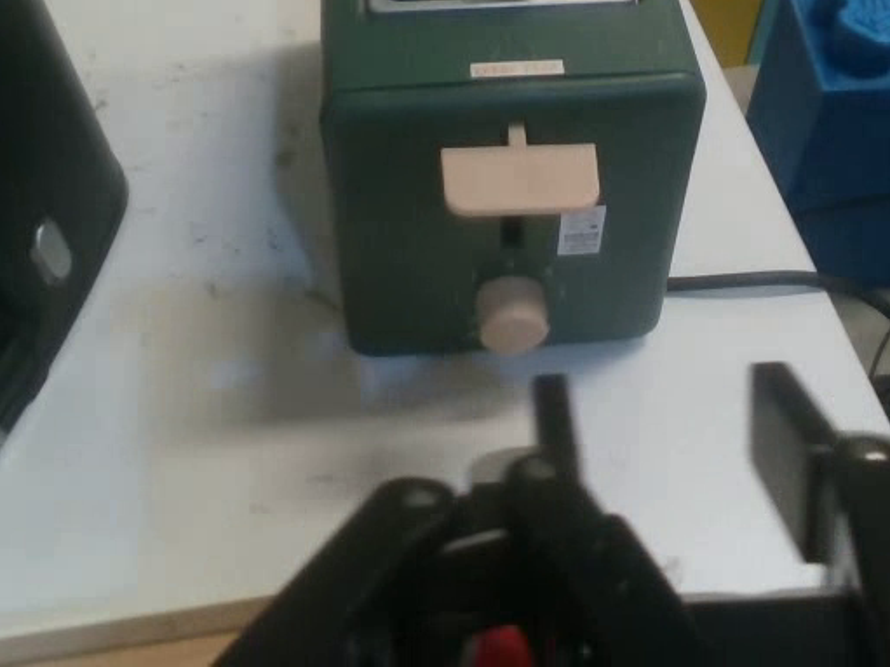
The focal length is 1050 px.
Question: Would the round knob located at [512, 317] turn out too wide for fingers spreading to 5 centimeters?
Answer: no

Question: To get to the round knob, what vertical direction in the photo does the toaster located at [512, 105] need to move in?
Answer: down

